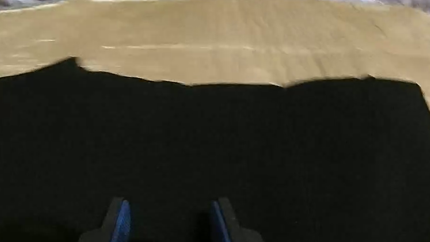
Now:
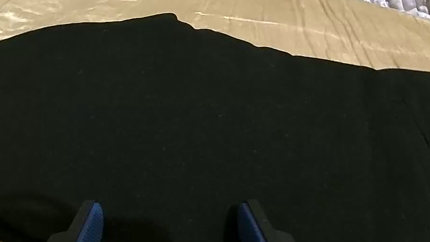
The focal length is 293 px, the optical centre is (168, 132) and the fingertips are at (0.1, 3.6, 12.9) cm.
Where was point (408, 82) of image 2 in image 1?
[324, 94]
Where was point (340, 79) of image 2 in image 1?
[244, 103]
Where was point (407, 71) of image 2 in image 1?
[324, 81]
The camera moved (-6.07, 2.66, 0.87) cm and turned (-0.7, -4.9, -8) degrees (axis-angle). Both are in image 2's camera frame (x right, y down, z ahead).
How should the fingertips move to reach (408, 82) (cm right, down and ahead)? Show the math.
Same point in image 1: (324, 94)
Lens distortion: too large to triangulate
Depth ≈ 16.2 cm
Right of the camera ≈ 18.1 cm
Down from the camera ≈ -3.8 cm
From the fingertips = (right, down, depth) - fingertips = (18.1, -3.8, 16.2) - (0.1, 3.6, 12.9) = (18.0, -7.4, 3.3) cm
Would closing now pinch that exact spot? no
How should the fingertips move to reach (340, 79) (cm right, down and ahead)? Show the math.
Same point in image 1: (244, 103)
Lens distortion: too large to triangulate
Depth ≈ 18.1 cm
Right of the camera ≈ 12.3 cm
Down from the camera ≈ -3.8 cm
From the fingertips = (right, down, depth) - fingertips = (12.3, -3.8, 18.1) - (0.1, 3.6, 12.9) = (12.2, -7.4, 5.2) cm
Would closing now pinch that exact spot? no
